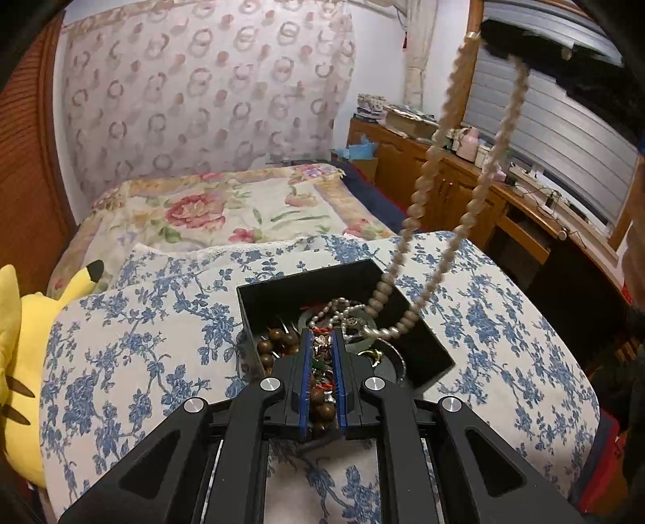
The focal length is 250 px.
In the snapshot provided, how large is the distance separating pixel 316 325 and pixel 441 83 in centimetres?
219.8

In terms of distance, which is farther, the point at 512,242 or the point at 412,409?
the point at 512,242

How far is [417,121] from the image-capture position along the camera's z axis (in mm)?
1363

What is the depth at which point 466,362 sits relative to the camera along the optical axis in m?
0.224

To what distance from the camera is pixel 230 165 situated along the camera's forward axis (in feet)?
5.775

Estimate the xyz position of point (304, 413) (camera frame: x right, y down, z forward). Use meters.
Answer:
(-0.005, 0.044, 0.069)

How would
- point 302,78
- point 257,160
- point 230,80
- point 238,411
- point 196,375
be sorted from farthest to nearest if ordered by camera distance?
point 257,160 → point 302,78 → point 230,80 → point 196,375 → point 238,411

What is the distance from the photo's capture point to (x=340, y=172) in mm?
1293

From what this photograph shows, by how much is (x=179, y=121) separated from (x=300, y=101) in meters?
0.937

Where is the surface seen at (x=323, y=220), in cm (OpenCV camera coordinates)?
(0.4, -20.4, 92.5)

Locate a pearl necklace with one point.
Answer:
[427, 181]

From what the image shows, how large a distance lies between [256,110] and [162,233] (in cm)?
135.7

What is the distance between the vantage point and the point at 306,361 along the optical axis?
0.305 ft

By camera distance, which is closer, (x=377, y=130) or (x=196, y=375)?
(x=196, y=375)

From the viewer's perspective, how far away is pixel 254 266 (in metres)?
0.290

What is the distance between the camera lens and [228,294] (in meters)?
0.254

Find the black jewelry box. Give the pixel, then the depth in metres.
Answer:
(423, 355), 0.187 metres

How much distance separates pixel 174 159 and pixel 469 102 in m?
2.308

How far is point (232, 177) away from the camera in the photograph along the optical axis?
112.5 cm
